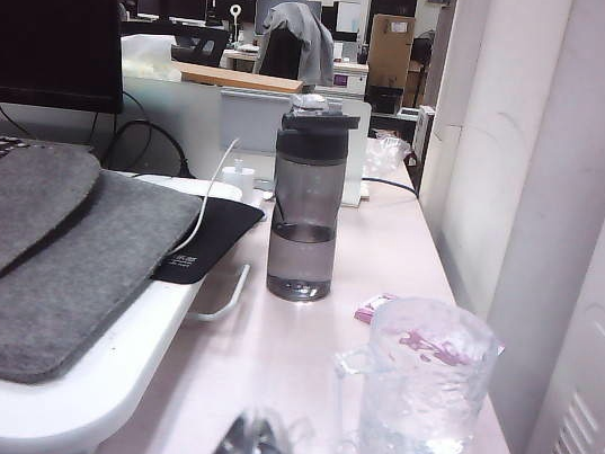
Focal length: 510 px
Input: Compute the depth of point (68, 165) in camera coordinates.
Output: 51.5 cm
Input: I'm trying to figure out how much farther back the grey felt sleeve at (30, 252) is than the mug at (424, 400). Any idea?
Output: 12.0 cm
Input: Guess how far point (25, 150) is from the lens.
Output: 53.3 cm
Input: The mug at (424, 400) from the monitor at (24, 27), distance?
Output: 54.7 cm
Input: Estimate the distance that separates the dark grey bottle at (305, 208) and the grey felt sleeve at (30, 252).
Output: 24.1 cm
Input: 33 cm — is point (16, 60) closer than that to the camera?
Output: nope
